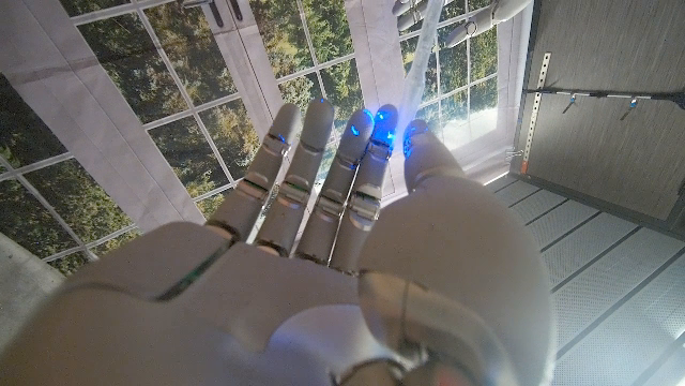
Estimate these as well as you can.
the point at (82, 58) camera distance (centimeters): 48.4
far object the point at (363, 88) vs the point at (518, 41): point at (518, 41)
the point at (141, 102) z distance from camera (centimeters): 54.5
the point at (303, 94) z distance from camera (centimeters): 66.5
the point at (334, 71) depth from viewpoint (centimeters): 67.0
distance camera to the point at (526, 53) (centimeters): 87.9
